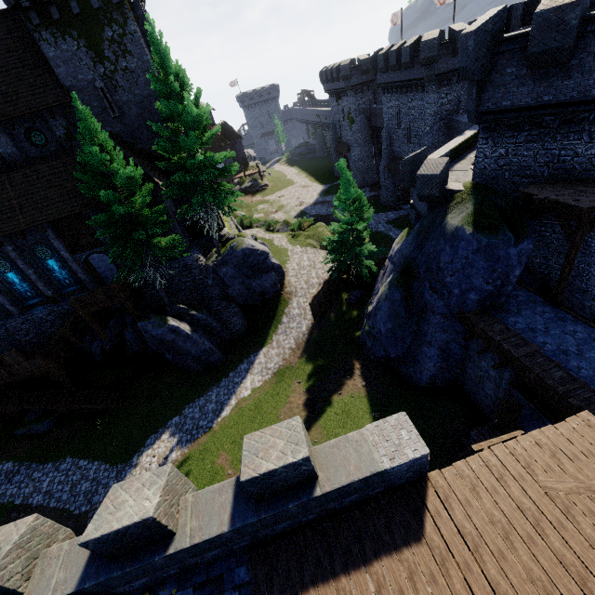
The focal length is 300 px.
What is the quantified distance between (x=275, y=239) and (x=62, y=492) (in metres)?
28.7

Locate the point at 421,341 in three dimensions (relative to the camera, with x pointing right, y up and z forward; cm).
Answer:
(759, -270, 1820)

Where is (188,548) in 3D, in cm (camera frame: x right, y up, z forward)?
(-209, -481, 570)

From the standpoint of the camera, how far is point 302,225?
37500 millimetres

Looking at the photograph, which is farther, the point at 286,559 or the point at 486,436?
the point at 486,436

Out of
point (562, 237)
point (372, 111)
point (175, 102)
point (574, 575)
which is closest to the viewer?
point (574, 575)

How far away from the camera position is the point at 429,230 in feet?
58.2

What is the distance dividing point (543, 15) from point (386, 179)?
30.5 meters

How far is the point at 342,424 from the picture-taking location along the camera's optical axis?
60.1 ft

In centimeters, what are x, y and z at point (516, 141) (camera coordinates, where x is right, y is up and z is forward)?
(1034, 736, 1405)

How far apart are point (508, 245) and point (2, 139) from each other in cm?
3150

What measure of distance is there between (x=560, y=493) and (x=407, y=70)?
3588 centimetres

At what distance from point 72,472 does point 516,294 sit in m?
29.3

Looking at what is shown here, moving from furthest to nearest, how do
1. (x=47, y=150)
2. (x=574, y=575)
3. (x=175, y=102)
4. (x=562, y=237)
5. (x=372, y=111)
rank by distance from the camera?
(x=372, y=111) → (x=47, y=150) → (x=175, y=102) → (x=562, y=237) → (x=574, y=575)

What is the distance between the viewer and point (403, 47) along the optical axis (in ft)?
92.7

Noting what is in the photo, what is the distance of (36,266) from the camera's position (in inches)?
872

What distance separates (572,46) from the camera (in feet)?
35.1

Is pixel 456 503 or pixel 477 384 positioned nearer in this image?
pixel 456 503

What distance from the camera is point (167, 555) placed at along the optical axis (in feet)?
18.5

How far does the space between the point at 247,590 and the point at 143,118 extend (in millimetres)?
26331

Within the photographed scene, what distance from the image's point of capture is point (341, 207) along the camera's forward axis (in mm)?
23031

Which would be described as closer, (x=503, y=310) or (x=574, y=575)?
(x=574, y=575)

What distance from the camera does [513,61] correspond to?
40.3 feet
